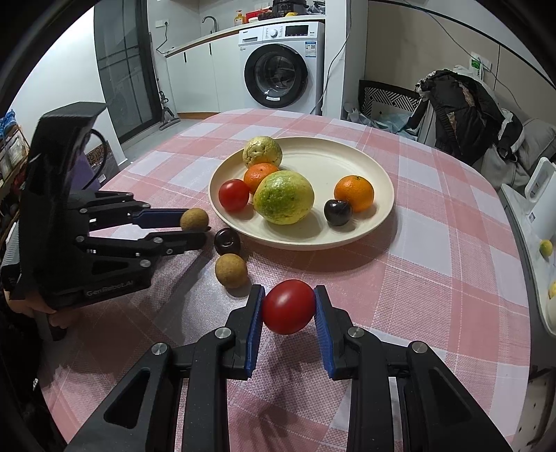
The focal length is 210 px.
Prompt: What's the distance from my viewpoint to the washing machine at pixel (278, 66)? (in centimeters) Reply in plain English.
Response: Looking through the camera, the washing machine at pixel (278, 66) is about 112.1 centimeters away.

Prompt: What's the distance between the cream plate at pixel (330, 156) and the dark fruit at pixel (227, 241)? (in centimeters) Reply in plain English.
Response: The Euclidean distance from the cream plate at pixel (330, 156) to the dark fruit at pixel (227, 241) measures 18.7 centimeters.

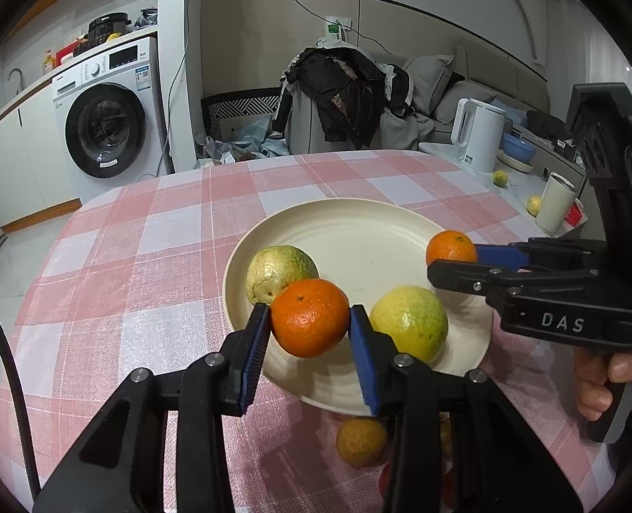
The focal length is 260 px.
Prompt: What's the distance from my viewpoint to the white kettle at pixel (479, 135)? (in centimeters) Reply in plain English.
Response: Looking through the camera, the white kettle at pixel (479, 135) is about 74.0 centimeters away.

Prompt: What's the distance between the orange at pixel (310, 316) and the white kettle at pixel (479, 135)? (in centimeters) Reply in plain English.
Response: The Euclidean distance from the orange at pixel (310, 316) to the white kettle at pixel (479, 135) measures 99.5 centimeters.

